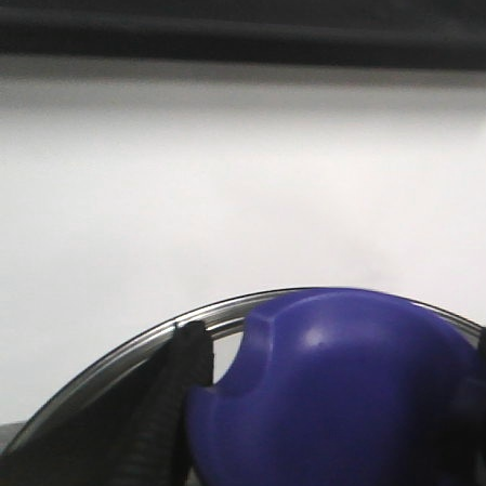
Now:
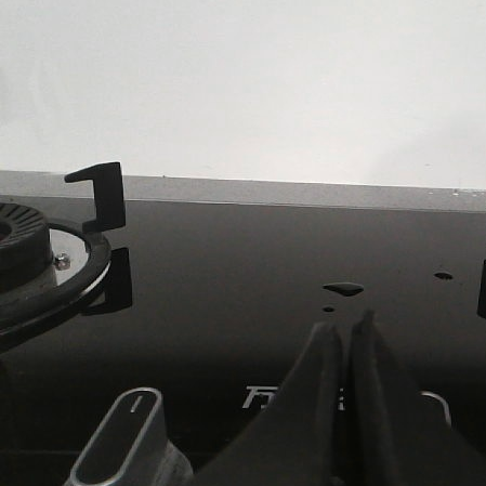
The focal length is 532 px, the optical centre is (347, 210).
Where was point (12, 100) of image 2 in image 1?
out of view
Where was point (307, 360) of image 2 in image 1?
on the gripper
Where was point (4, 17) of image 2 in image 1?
out of view
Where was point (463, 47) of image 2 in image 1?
[193, 248]
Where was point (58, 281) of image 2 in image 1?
out of view
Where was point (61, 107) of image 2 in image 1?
out of view
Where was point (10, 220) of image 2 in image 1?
out of view
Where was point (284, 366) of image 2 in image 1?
out of view
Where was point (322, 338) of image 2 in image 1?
on the gripper
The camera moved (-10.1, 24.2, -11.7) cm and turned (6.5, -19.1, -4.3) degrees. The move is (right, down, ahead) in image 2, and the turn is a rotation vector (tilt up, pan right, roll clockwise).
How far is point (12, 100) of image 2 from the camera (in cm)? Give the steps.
Same point in image 1: out of view, so can't triangulate
Depth by eye ≈ 55.1 cm
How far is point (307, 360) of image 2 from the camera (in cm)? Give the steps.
Same point in image 1: it moves with the camera, so can't triangulate
Depth by eye ≈ 8.9 cm
